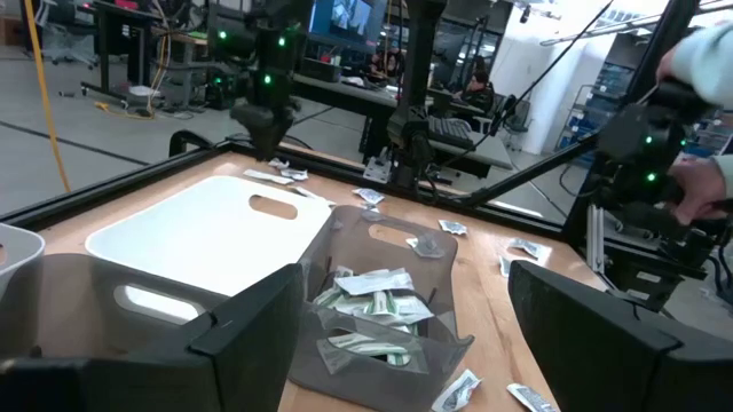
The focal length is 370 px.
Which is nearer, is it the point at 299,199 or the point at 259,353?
the point at 259,353

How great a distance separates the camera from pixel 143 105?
3367 millimetres

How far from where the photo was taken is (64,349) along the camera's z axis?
240mm

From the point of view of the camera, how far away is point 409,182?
749 mm

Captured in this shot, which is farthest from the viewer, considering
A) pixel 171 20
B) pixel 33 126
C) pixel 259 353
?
pixel 171 20

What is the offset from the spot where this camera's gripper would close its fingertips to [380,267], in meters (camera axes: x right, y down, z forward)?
(0.003, 0.048, 0.326)

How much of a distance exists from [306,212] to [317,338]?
0.17 meters

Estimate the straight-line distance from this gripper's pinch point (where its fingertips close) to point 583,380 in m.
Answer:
0.05

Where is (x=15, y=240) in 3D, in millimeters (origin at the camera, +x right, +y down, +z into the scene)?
(-227, 20, 235)

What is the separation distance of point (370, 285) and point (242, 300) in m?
0.29

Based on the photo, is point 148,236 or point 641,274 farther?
point 641,274

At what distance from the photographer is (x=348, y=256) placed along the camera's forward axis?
435 mm

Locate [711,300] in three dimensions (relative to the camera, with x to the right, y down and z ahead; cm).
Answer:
(254.0, 67.4, 272.5)

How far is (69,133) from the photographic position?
2.63m

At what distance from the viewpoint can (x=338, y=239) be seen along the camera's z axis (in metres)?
0.42

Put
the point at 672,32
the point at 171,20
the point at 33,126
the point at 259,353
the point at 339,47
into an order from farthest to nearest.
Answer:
the point at 171,20, the point at 33,126, the point at 339,47, the point at 672,32, the point at 259,353

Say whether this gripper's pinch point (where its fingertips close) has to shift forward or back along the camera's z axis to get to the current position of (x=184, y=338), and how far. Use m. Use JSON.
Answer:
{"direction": "back", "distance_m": 0.046}

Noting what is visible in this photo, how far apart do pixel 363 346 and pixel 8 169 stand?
267.3 cm

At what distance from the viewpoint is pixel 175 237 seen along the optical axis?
31.1cm

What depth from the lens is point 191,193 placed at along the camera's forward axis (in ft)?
1.21

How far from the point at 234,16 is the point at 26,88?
4.06 m

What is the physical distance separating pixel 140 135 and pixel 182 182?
2.90m

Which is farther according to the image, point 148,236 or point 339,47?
point 339,47

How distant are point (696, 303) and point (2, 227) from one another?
11.617 feet

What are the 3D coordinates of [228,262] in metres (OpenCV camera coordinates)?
(-0.110, 0.041, 0.289)

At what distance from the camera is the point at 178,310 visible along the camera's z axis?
9.60 inches

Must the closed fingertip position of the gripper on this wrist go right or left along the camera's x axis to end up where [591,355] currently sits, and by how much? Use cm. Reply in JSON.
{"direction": "right", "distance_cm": 3.3}
